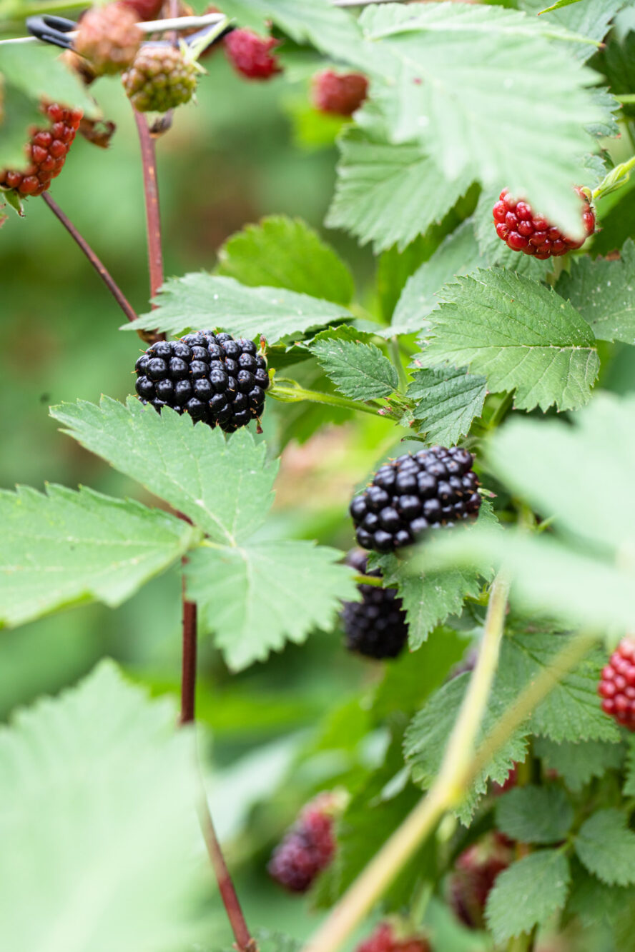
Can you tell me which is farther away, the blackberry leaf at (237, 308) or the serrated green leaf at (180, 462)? The blackberry leaf
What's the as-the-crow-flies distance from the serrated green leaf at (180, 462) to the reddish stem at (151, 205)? About 6.7 cm
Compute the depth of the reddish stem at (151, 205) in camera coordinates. About 26.8 cm
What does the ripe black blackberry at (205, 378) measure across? About 1.6 cm
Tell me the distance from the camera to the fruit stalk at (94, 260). About 26.0 cm
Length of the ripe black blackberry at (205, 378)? About 2.3 cm
